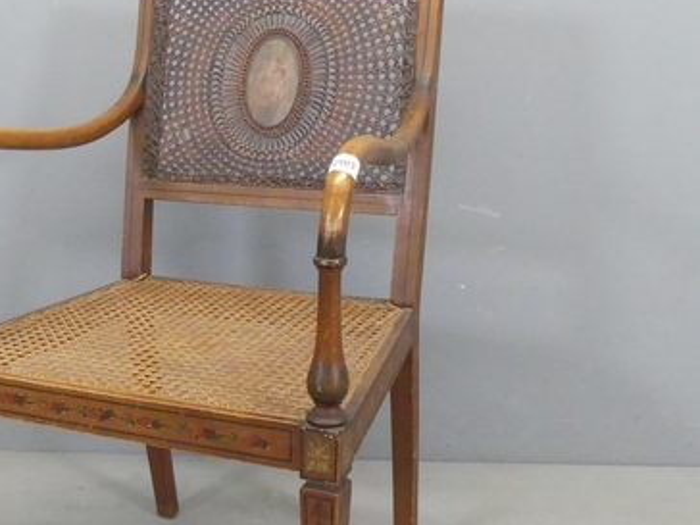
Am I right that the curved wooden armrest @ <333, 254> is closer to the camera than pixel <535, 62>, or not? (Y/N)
Y
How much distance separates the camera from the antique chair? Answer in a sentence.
It's about 170 centimeters away.
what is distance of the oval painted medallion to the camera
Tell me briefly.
Roughly 189 centimeters.
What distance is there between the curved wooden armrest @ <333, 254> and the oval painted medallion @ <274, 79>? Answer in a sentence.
My estimate is 56 centimeters.
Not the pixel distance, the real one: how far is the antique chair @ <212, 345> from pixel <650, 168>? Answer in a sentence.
It comes to 85 centimeters.
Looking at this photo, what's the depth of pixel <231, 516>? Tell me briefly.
Somewhere near 218 centimeters.
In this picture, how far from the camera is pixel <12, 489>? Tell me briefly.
Around 229 centimeters.
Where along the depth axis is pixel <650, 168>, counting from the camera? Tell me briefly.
Around 213 centimeters.
